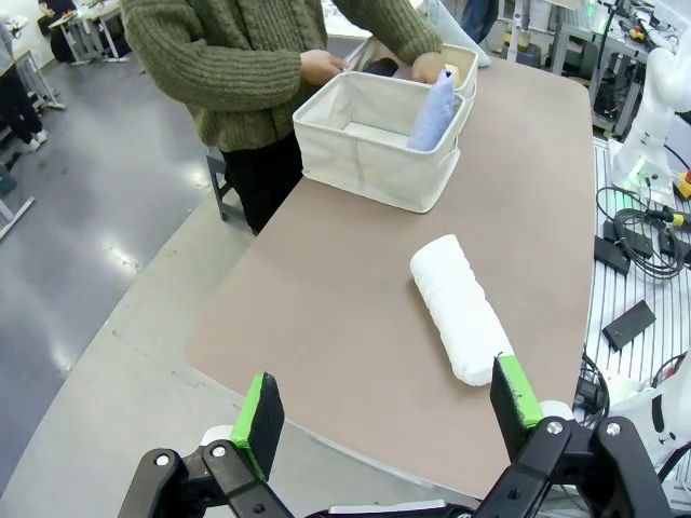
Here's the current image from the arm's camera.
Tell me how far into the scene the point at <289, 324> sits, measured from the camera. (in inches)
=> approximately 23.7in
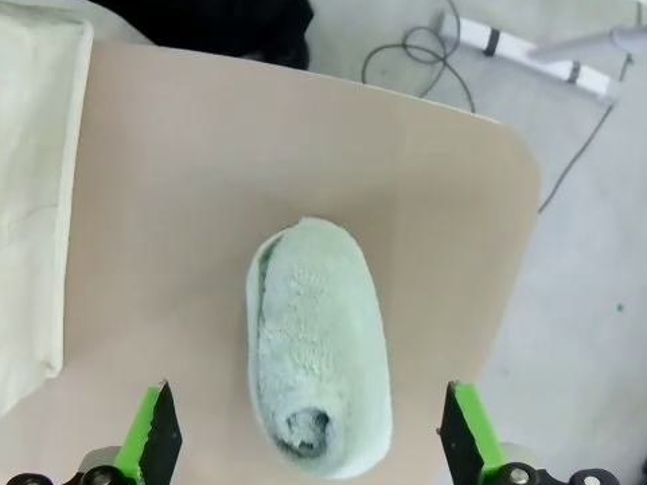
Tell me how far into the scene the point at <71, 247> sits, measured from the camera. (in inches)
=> approximately 12.5in
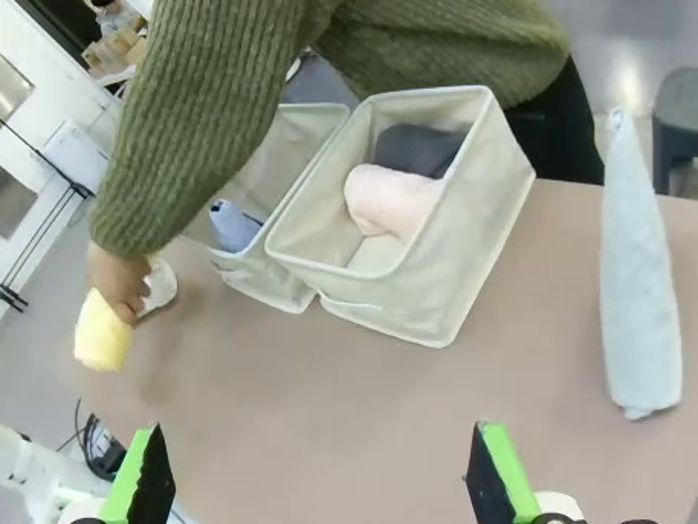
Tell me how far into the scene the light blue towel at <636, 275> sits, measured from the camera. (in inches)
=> approximately 17.0in
